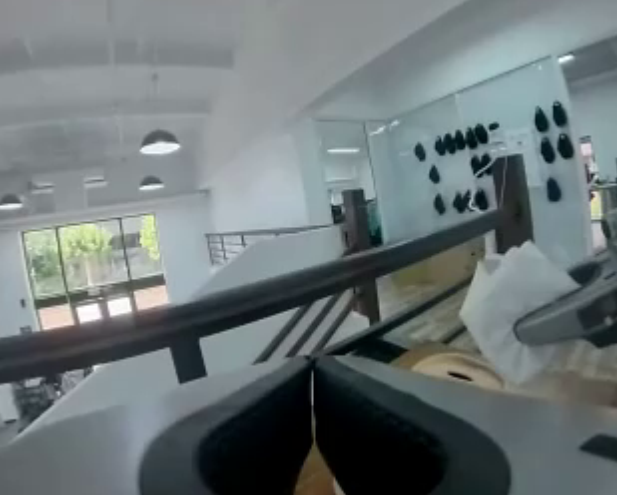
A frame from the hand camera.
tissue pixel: 512,302
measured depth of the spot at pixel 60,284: 5.34m
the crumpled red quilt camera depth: not in the image
